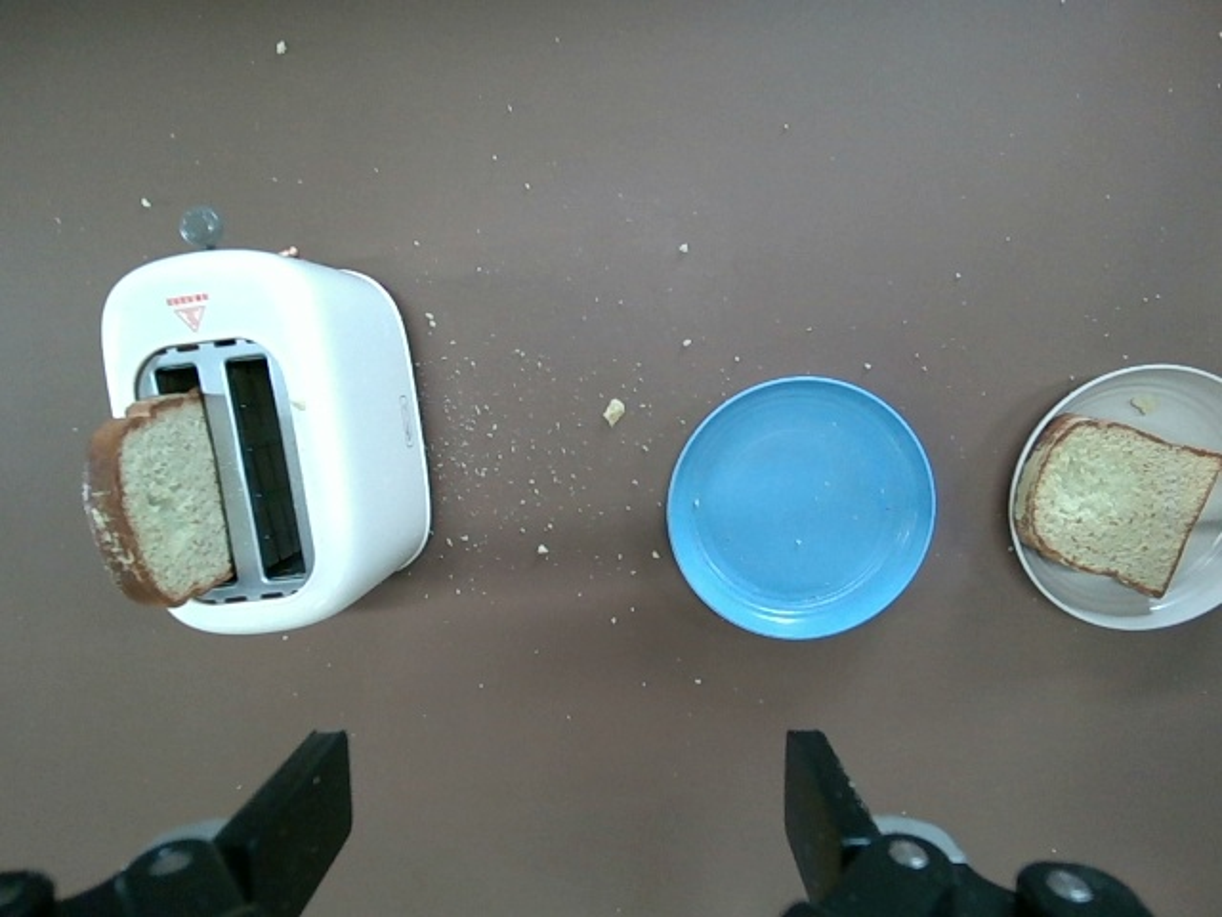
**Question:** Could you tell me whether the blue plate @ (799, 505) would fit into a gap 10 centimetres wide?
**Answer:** No

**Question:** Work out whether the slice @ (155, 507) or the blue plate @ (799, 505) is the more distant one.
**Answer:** The blue plate

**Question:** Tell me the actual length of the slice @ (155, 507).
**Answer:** 10.5 centimetres

